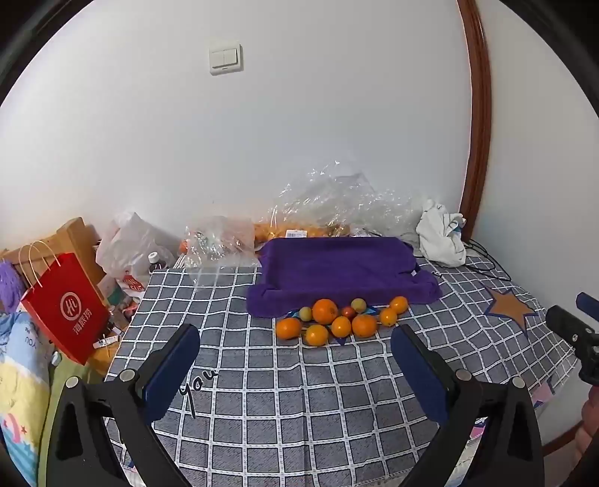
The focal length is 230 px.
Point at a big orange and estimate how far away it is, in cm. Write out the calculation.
Pixel: (323, 310)
Endpoints: (312, 311), (337, 311)
Span in pixels = 337 − 312 = 25 px
Real span ≈ 4.2 cm
Depth = focal length × real span ÷ span in pixels = 230 × 4.2 ÷ 25 = 38.6 cm
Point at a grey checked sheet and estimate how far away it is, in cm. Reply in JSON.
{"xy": [288, 413], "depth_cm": 24.3}
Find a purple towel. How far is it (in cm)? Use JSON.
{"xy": [302, 271], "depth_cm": 50.7}
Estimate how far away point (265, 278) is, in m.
0.431
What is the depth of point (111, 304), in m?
0.583
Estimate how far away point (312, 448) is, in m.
0.202
